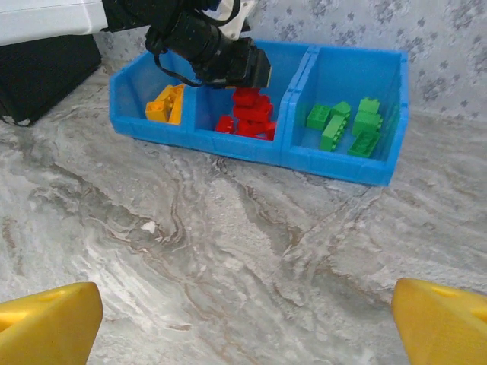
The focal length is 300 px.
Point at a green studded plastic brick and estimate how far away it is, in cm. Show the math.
Location: (364, 144)
Edges: (356, 140), (373, 149)
Apparent size = √((373 − 356)² + (149 − 140)²) = 19 px
True size ≈ 3.0 cm
Distance from the camera = focal length × true size / apparent size = 300 × 3.0 / 19 = 47.4 cm
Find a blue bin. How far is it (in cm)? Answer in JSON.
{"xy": [312, 74], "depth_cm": 48.9}
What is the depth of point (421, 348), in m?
0.080
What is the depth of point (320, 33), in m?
0.573
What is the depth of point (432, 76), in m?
0.540
